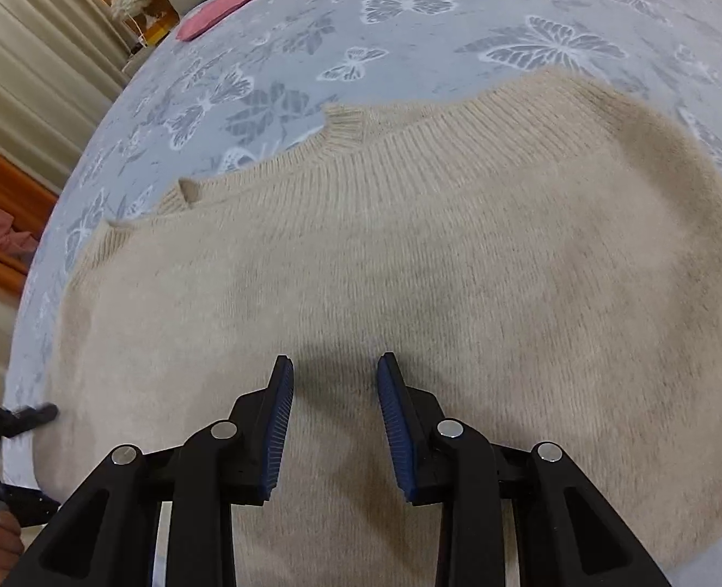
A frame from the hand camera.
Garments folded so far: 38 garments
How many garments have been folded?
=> 38 garments
Farther one, the surface at (107,358) or the beige knit sweater at (441,265)?
=> surface at (107,358)
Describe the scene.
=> A knitted garment lies spread out on a pale blue-grey surface patterned with butterflies. Two black gripper jaws reach in from the bottom of the view. A curtain and something orange-brown can be seen at the left edge.
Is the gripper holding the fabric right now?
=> No, its jaws are open.
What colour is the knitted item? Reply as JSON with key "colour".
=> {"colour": "beige"}
